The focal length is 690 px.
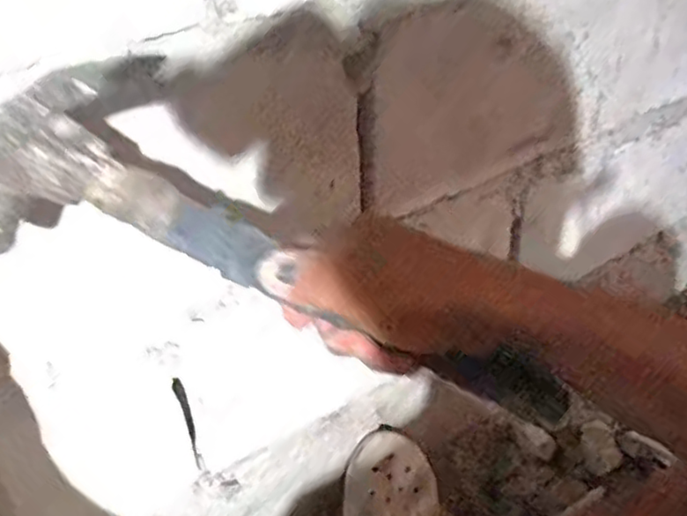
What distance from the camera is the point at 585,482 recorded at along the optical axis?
32.42 inches

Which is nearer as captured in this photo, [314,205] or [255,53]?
[255,53]

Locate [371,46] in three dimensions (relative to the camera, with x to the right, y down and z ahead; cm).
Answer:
(2.2, -16.8, 54.8)

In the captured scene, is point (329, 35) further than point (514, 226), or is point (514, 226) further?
point (514, 226)

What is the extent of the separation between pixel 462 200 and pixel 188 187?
29.4 cm

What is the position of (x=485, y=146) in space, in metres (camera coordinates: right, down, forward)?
(0.142, -0.111, 0.688)

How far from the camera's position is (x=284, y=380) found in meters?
0.671

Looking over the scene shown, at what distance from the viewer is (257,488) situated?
72.8 centimetres

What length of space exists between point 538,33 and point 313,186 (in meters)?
0.271

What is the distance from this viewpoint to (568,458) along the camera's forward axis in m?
0.836

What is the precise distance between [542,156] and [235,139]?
370 millimetres

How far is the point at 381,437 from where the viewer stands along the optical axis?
2.626 feet

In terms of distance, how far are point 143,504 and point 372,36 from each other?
487mm

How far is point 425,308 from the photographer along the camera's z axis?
1.086 feet

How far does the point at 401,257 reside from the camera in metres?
0.336

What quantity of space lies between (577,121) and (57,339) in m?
0.574

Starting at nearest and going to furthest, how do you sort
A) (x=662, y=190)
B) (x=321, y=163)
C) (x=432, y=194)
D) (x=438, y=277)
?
(x=438, y=277) → (x=321, y=163) → (x=432, y=194) → (x=662, y=190)

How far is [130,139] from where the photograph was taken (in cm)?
47.4

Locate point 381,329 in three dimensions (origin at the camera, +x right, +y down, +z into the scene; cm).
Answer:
(1.9, 3.5, 33.4)

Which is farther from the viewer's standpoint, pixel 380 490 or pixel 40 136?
pixel 380 490

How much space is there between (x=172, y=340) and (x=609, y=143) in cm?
56.0

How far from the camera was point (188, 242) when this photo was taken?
32.3 centimetres

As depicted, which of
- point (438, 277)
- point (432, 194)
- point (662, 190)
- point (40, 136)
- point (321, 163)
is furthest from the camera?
point (662, 190)
